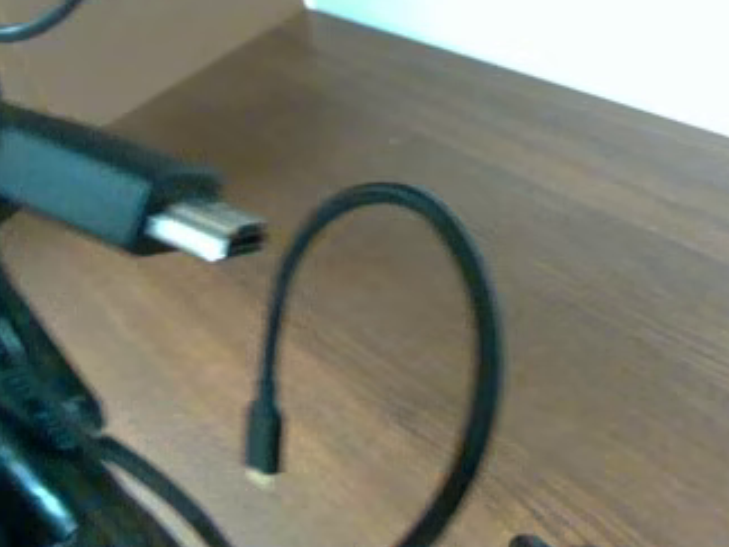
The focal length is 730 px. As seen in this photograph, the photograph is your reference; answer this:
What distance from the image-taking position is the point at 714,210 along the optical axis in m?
0.63

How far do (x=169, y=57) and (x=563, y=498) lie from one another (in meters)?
0.77

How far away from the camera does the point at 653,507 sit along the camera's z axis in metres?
0.46

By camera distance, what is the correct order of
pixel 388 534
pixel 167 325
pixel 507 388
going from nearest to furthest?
pixel 388 534 < pixel 507 388 < pixel 167 325

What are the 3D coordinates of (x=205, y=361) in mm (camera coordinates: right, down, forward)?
(-137, 76, 620)

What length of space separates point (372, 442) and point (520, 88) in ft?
1.53

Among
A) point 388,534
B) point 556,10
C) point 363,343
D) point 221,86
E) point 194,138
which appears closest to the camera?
point 388,534

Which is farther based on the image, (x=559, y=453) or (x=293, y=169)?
(x=293, y=169)

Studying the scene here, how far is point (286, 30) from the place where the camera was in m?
1.05

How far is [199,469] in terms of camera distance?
0.54 metres

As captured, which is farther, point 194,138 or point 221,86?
point 221,86

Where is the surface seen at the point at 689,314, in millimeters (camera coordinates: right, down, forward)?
(240, 31, 559)

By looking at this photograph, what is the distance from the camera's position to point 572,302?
0.59 meters

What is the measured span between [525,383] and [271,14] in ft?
2.37

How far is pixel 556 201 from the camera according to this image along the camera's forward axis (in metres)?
0.68

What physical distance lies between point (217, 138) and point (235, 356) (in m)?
0.36

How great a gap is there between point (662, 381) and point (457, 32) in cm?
52.7

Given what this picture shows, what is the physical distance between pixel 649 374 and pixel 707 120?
1.000 ft

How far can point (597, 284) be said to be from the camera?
0.60 metres

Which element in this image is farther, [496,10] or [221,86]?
[221,86]

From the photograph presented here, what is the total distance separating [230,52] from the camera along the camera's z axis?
3.392 ft

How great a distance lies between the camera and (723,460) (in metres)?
0.47

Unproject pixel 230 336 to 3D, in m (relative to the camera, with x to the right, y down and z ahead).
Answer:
(-0.118, 0.056, 0.634)
